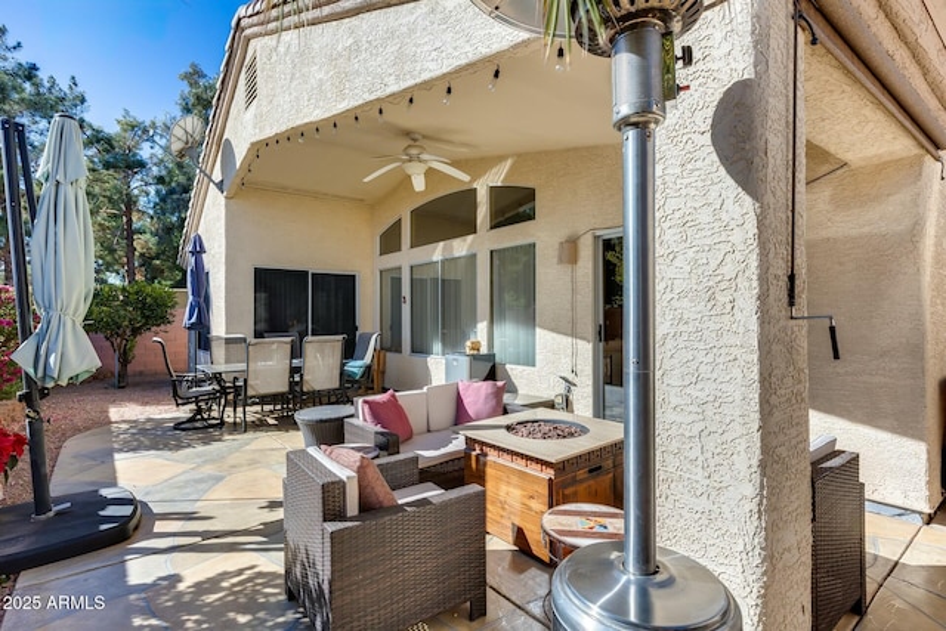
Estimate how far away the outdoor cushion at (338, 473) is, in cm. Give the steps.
Opposite edges: (316, 446), (357, 515)
Actual size ≈ 36.2 cm
Apparent size = sqrt((357 - 316)^2 + (515 - 446)^2) = 80 px
Focal length ≈ 470 px
Depth = focal length * actual size / apparent size = 470 * 36.2 / 80 = 212.7 cm
